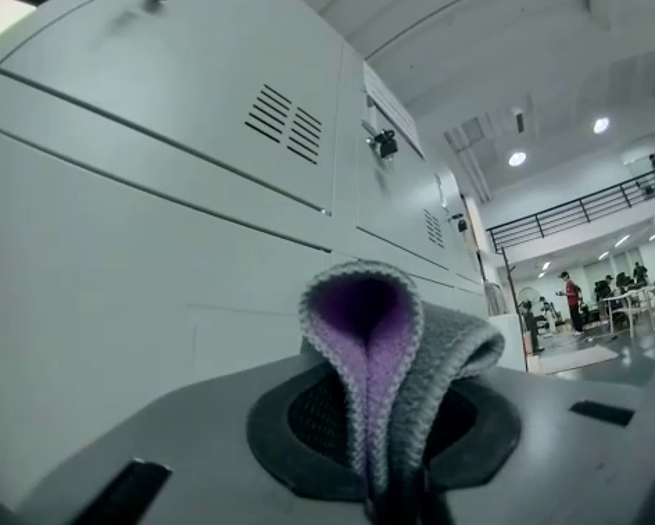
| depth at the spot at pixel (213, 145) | 0.11 m. |
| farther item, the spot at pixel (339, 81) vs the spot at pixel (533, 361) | The spot at pixel (533, 361). |
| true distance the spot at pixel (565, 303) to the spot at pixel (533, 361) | 3.51 m. |
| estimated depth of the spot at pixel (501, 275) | 4.90 m. |
